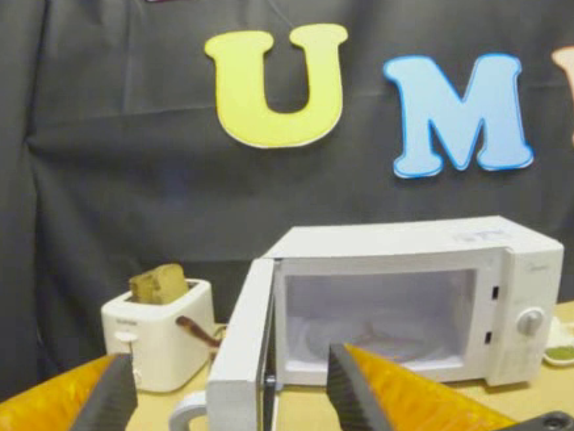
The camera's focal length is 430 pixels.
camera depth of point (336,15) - 0.98 m
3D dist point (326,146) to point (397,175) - 0.19 m
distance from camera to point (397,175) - 0.98 m
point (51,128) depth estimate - 0.98 m
